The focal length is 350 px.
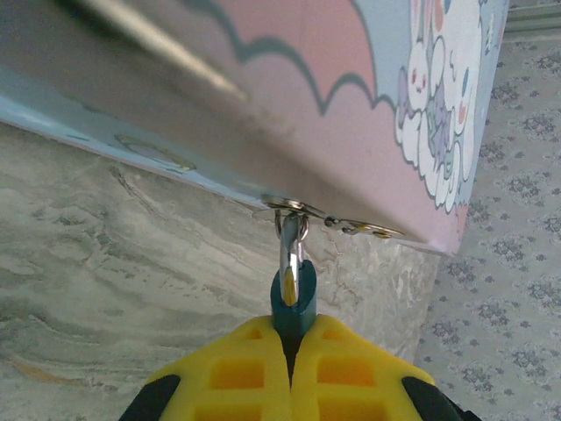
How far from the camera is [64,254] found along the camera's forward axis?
9.4cm

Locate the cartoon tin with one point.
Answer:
(368, 96)

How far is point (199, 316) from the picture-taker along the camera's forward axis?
14.1cm

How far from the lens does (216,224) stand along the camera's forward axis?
0.456ft

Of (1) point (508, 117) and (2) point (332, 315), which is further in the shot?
(1) point (508, 117)

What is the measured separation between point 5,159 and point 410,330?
53.8 cm

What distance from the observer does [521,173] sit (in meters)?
0.613

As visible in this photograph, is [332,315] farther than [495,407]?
No

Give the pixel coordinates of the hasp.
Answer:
[350, 226]

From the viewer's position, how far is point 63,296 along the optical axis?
96mm

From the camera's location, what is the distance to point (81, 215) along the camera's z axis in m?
0.095

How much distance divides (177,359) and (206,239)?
1.93 inches

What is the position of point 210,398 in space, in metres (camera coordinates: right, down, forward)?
(-0.012, 0.031, 0.057)

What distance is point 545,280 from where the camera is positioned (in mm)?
569

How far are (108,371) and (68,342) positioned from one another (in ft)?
0.064

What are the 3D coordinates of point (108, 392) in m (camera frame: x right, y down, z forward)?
(-0.059, 0.061, 0.114)

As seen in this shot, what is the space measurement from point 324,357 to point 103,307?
74mm

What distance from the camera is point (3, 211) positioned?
0.264 feet

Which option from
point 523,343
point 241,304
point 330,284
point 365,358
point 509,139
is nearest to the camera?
point 365,358
